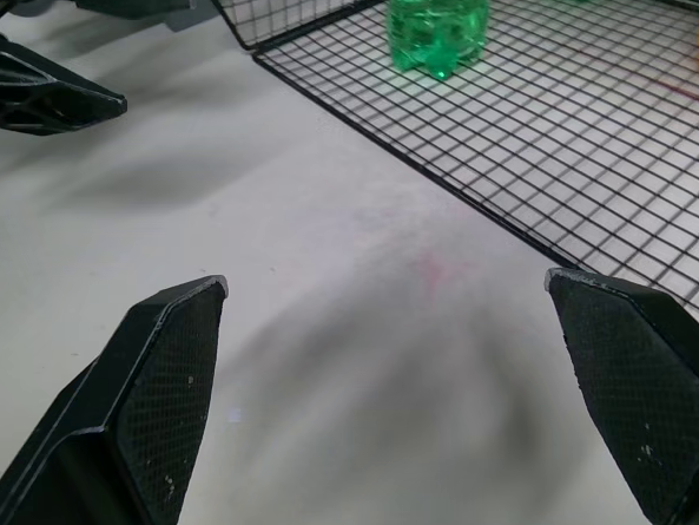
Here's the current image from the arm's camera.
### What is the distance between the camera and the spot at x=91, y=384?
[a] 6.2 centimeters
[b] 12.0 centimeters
a

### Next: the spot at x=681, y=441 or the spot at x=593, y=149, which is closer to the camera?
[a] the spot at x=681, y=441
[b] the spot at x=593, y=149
a

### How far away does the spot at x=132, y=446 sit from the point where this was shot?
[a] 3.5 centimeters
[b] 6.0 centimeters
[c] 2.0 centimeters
b

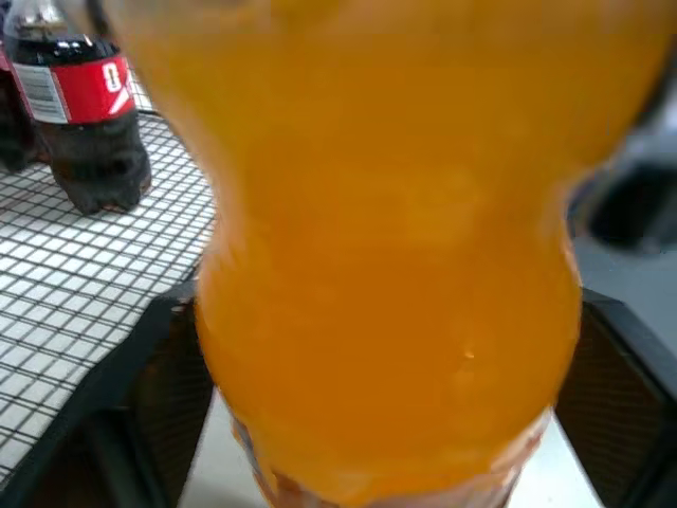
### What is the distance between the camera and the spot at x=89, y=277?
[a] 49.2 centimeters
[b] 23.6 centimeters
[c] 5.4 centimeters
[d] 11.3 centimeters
b

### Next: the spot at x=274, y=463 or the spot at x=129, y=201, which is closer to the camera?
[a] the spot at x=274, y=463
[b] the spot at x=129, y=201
a

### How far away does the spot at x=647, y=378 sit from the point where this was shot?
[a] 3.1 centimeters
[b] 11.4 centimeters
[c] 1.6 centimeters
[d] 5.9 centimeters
d

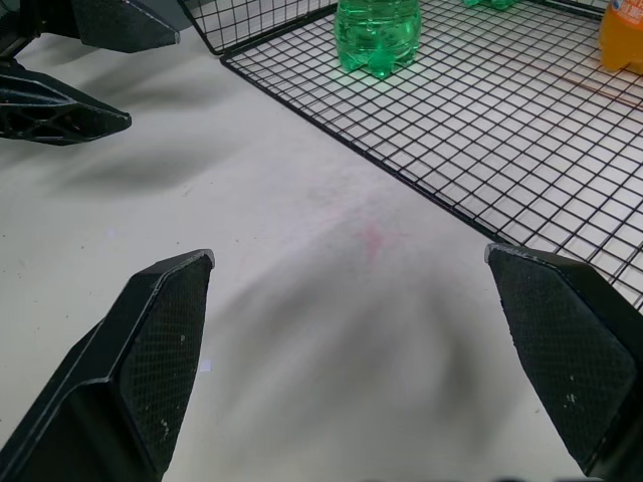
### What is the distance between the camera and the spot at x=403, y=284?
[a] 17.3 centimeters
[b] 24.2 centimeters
a

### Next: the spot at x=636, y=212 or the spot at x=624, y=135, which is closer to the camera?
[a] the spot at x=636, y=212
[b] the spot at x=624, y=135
a

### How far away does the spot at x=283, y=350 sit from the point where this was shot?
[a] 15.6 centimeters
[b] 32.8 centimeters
a

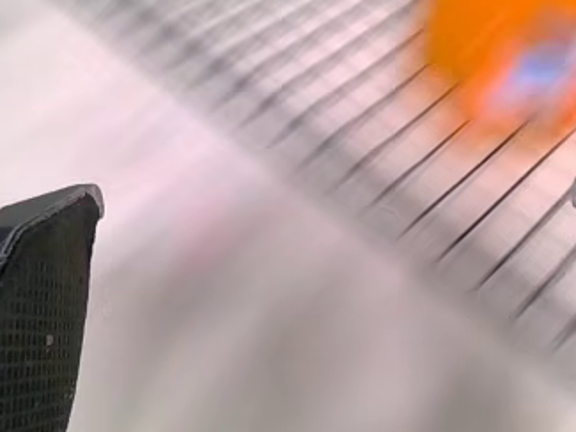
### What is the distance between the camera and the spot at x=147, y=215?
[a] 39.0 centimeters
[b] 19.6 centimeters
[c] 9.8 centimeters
b

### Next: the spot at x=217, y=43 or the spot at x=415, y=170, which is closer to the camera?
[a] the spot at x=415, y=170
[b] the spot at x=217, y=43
a

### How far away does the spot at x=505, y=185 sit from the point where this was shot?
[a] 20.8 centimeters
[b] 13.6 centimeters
a

